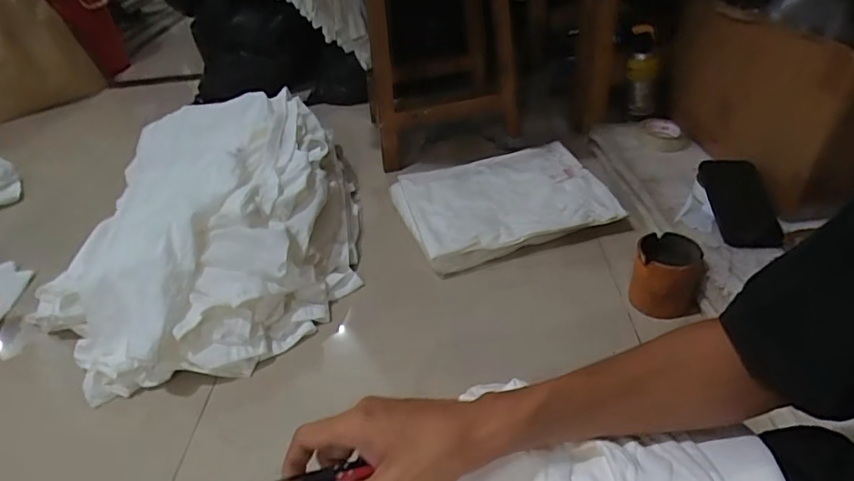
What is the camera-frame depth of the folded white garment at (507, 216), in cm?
91.2
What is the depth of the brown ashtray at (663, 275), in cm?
70.1
